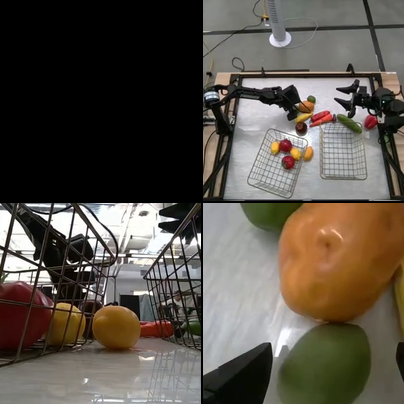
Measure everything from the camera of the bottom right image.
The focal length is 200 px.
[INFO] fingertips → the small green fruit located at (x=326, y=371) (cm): 1.9
